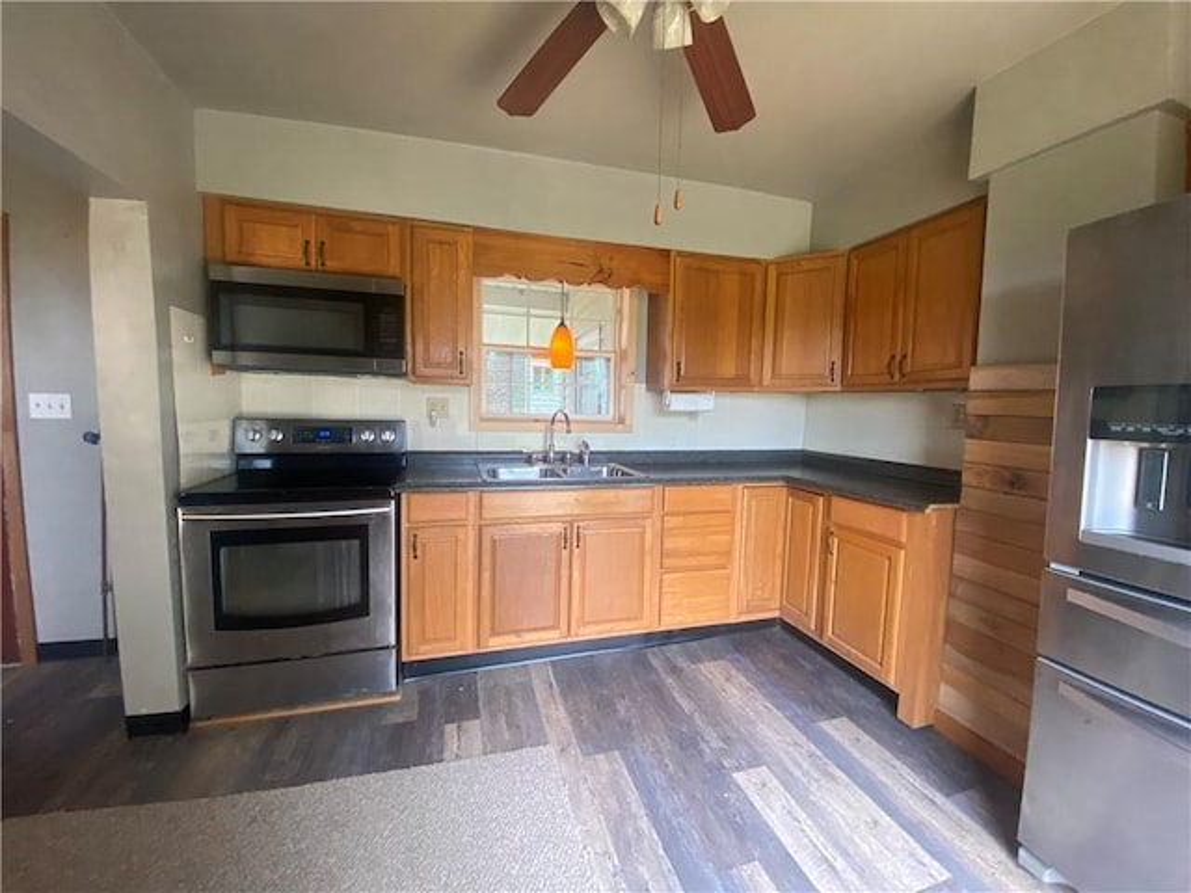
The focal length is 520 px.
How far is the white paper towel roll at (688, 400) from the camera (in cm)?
312.7
